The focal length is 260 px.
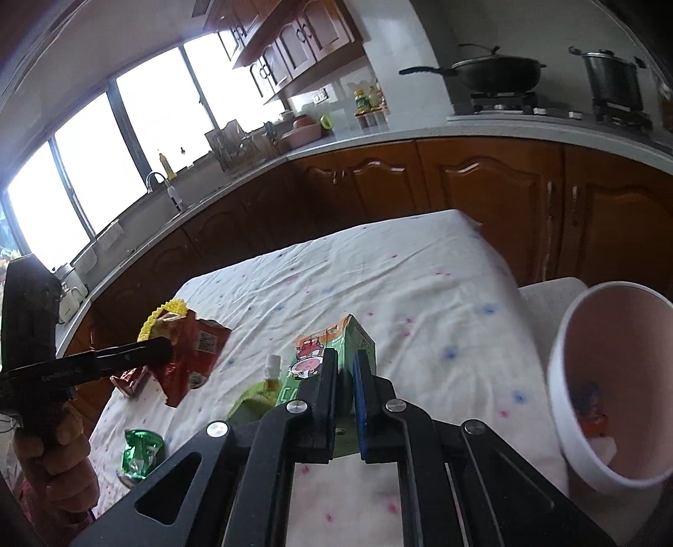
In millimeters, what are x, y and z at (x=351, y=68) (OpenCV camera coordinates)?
(63, -1350, 1160)

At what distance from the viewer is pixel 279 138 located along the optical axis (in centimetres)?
163.2

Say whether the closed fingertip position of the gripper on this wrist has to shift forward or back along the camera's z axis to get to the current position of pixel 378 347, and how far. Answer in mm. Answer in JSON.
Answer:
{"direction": "forward", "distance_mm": 115}

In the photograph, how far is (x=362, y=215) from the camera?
1.161 meters

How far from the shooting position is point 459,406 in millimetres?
169

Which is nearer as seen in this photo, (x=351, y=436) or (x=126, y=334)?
(x=351, y=436)

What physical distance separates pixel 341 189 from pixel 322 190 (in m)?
0.174

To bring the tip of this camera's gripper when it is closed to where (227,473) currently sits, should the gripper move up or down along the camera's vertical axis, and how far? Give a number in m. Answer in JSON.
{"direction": "down", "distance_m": 0.016}

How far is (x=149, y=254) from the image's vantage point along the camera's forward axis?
1083mm

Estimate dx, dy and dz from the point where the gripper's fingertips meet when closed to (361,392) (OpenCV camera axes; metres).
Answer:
(0.006, 0.000, -0.042)

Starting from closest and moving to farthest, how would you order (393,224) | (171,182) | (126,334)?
(393,224)
(126,334)
(171,182)

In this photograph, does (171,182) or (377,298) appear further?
(171,182)

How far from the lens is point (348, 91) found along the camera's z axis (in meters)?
1.308

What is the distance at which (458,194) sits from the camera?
0.699m

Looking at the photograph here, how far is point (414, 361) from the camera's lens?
21.7 centimetres

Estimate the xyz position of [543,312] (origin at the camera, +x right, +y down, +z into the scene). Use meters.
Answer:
(0.414, 0.049, 0.411)

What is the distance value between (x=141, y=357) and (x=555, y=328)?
0.605m

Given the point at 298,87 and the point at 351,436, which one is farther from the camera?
the point at 298,87

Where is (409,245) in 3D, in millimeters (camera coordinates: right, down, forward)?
(96, -62, 355)

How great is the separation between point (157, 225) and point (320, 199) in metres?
1.156

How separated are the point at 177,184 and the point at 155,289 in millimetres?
771

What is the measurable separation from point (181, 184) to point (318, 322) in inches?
67.35

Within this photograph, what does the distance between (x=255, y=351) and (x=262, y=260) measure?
25.5cm

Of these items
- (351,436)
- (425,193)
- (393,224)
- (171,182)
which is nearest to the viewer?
(351,436)

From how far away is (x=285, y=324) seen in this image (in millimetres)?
324

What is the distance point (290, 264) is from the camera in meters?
0.447

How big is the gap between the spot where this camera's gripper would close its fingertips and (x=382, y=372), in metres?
0.106
